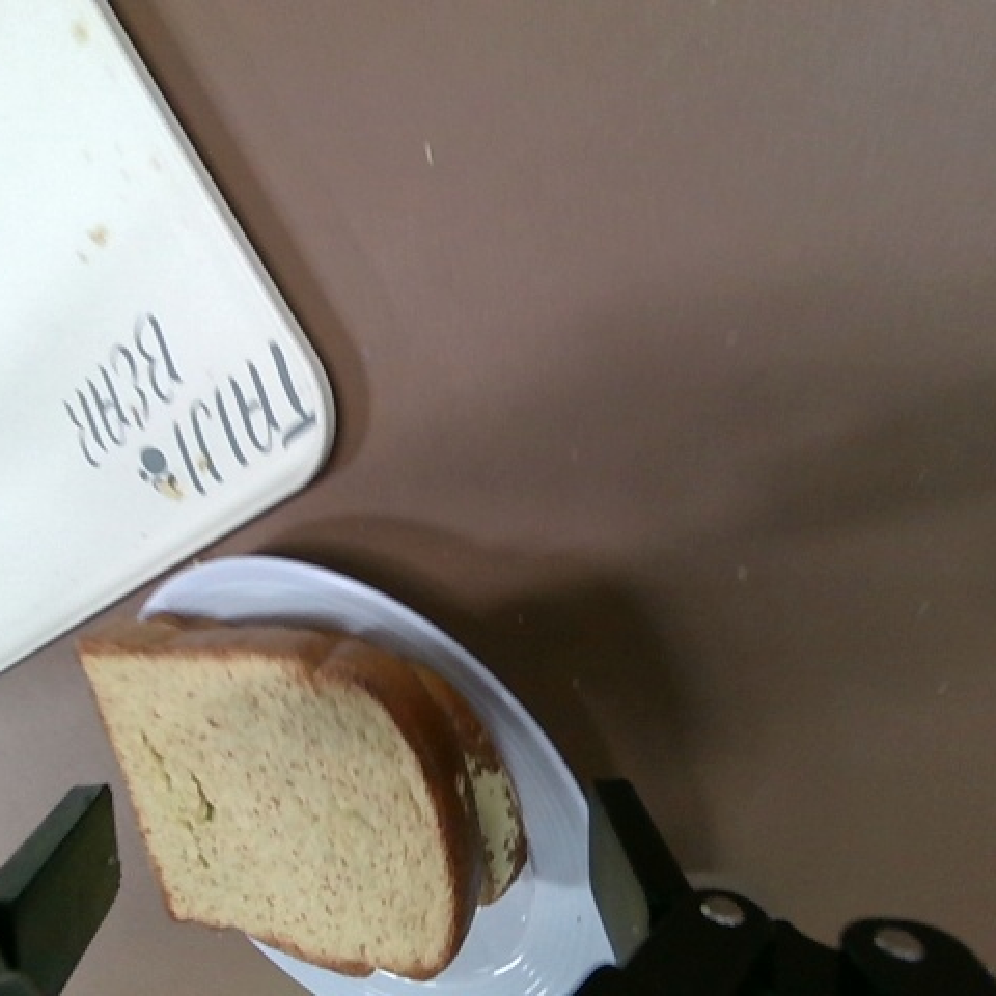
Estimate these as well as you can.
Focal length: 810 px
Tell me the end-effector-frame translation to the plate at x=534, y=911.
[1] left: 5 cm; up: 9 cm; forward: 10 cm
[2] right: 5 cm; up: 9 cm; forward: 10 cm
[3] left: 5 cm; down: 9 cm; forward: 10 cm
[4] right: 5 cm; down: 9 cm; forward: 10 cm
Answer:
[4]
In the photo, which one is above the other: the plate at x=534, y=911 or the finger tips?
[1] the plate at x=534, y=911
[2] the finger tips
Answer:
[2]
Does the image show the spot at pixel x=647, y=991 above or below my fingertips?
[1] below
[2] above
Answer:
[1]
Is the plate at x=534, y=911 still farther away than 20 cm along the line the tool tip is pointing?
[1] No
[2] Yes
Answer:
[1]
